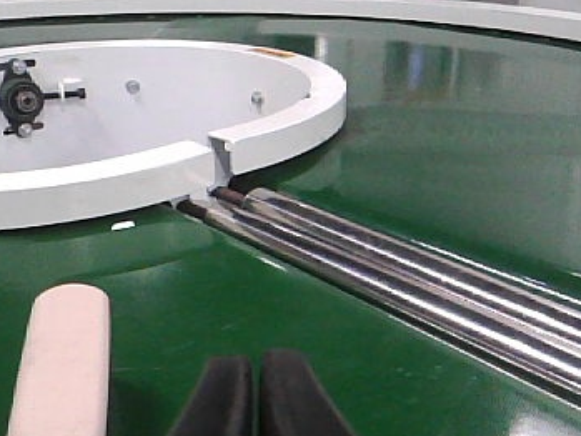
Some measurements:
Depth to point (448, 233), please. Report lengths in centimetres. Roughly 62.9 cm from the viewpoint.
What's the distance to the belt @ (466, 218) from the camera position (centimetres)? Its depth is about 65.3 cm.
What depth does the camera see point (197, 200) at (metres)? 0.681 m.
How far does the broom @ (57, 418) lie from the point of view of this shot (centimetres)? 31.2 cm from the camera.
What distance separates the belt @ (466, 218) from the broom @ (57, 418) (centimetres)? Straight line: 41.7 cm.
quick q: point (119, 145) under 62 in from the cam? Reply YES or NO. YES
